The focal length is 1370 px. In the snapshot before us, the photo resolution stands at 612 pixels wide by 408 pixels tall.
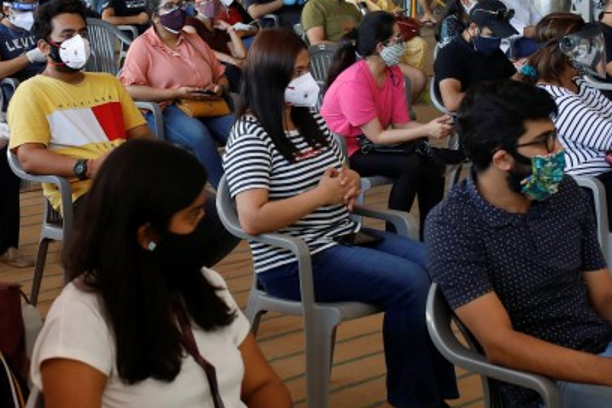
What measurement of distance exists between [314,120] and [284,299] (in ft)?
1.92

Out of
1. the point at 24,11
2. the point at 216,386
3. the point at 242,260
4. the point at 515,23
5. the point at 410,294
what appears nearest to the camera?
the point at 216,386

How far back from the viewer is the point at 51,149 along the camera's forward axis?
4.98 metres

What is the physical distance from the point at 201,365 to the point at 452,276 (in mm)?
763

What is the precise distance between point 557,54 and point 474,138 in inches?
79.2

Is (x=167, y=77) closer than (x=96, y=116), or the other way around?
(x=96, y=116)

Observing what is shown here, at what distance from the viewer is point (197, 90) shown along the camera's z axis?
20.7 feet

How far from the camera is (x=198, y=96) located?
6.35 metres

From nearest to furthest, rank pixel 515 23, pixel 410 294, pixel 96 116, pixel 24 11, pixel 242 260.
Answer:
pixel 410 294
pixel 96 116
pixel 242 260
pixel 24 11
pixel 515 23

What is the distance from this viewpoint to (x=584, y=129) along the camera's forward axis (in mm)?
4912

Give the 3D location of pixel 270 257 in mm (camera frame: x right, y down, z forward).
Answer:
(-102, 151, 3955)

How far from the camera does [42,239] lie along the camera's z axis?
5.00 m

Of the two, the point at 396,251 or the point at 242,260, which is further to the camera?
the point at 242,260

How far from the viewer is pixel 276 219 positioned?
3848 mm

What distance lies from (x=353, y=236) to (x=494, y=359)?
122 centimetres

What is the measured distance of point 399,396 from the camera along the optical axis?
4013 mm

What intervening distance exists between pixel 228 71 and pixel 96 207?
17.9ft

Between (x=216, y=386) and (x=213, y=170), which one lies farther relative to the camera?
(x=213, y=170)

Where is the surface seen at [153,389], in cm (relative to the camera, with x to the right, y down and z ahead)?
(-26, 32, 238)

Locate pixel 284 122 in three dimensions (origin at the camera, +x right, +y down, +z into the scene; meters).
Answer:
(-0.06, -0.24, 4.07)

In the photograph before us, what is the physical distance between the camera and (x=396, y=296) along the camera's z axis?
386 centimetres

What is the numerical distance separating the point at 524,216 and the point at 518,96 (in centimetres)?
27

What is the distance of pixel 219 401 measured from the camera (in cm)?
245
